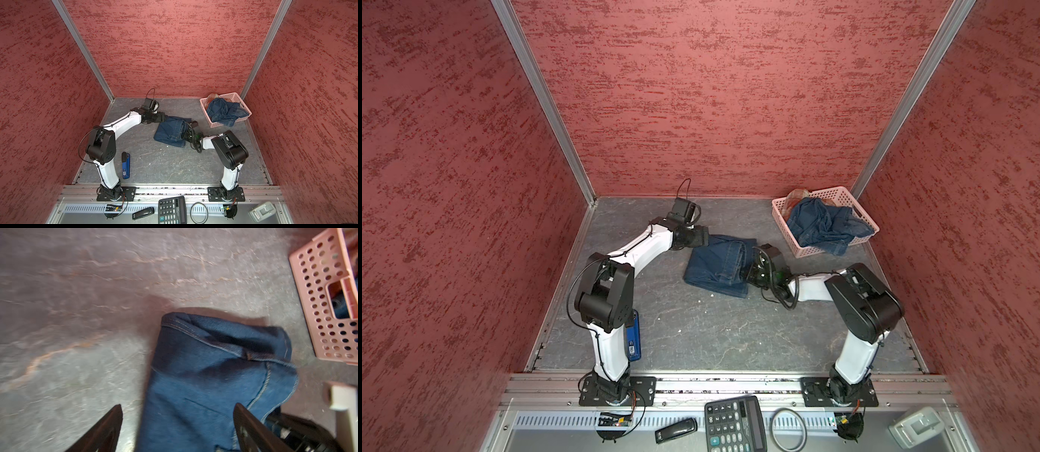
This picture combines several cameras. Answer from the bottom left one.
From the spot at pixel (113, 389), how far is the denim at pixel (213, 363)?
Best guess: 14.3 cm.
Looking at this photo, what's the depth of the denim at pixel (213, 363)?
Close to 18.0 cm.
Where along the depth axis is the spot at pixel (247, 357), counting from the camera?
About 18.5 cm from the camera.
